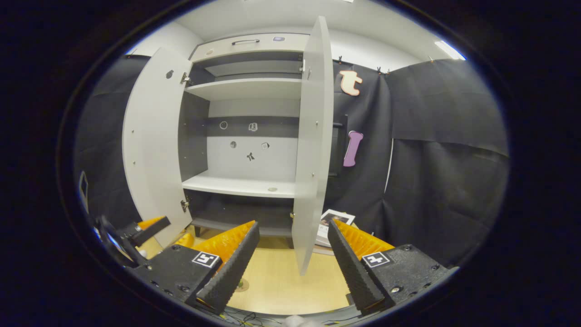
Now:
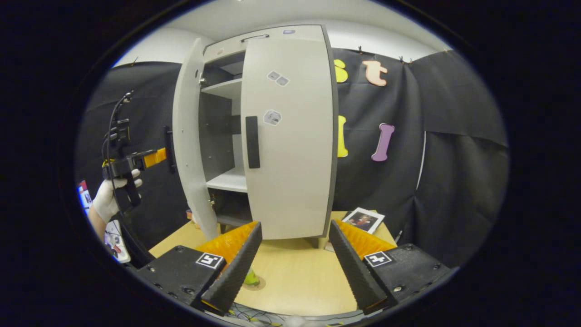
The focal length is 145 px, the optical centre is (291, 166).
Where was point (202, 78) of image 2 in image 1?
[188, 77]
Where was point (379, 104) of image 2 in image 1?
[350, 113]
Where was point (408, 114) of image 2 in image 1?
[377, 122]
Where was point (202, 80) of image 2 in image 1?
[187, 79]
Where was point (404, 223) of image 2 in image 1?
[375, 224]
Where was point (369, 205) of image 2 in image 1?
[340, 207]
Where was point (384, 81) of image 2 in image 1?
[357, 91]
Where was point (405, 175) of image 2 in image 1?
[373, 178]
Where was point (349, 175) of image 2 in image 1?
hidden
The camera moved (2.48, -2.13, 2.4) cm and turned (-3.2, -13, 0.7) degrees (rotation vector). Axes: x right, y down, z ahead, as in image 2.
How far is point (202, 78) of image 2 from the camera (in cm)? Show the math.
Match in image 1: (188, 77)
Lens distortion: too large to triangulate
Estimated depth ≈ 39.8 cm
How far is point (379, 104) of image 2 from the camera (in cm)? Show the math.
Match in image 1: (350, 113)
Lens distortion: too large to triangulate
Estimated depth ≈ 78.3 cm
